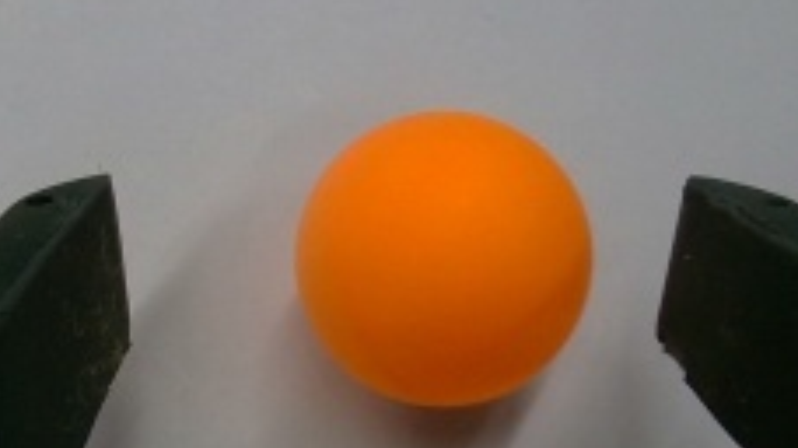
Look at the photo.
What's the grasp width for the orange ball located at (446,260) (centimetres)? about 3.8 centimetres
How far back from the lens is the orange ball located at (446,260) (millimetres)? about 88 millimetres
